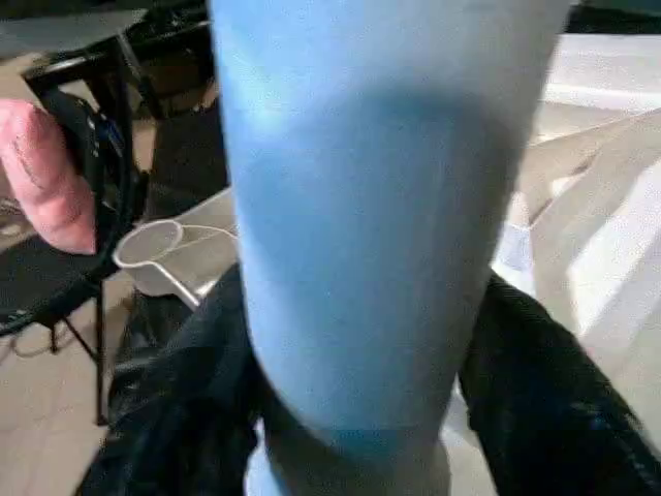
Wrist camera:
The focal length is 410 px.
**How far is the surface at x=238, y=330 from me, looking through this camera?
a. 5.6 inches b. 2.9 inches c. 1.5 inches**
b

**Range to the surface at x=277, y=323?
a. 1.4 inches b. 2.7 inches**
b

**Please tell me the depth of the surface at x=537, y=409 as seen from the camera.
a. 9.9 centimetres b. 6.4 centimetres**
b

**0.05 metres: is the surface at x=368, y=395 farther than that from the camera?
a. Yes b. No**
a

